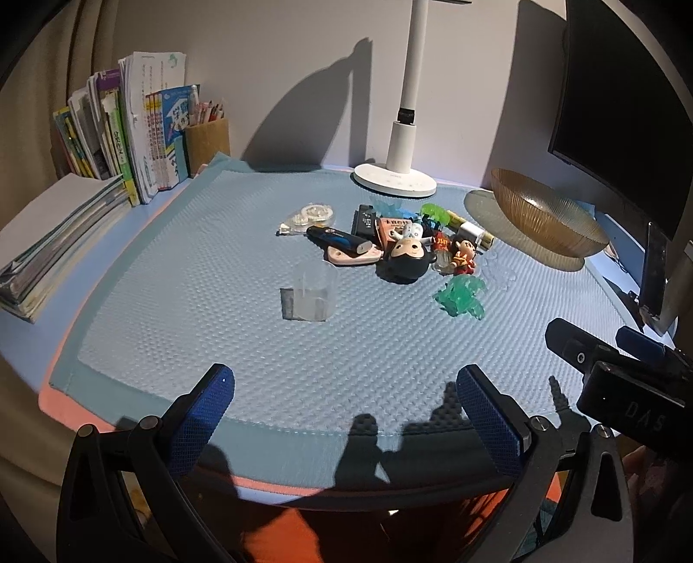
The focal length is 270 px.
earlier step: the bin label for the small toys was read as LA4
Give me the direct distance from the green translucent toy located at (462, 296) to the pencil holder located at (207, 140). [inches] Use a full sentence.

The distance from the green translucent toy located at (462, 296) to the pencil holder located at (207, 140) is 20.4 inches.

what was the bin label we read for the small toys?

LA4

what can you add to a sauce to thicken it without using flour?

a cornstarch slurry

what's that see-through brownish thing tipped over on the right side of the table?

it's a ribbed bowl.

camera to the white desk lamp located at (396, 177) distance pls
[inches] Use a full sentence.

The distance between the camera and the white desk lamp located at (396, 177) comes out to 17.5 inches.

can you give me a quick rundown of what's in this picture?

it's a desk covered with a pale blue quilted mat, with a cluster of small toys and bits and pieces near the middle. books and papers are stacked on the left, a white lamp stands at the back, and a brownish bowl and a dark screen are on the right. black gripper parts show along the bottom and right edges.

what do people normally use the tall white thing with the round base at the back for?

it's used to light up the desk.

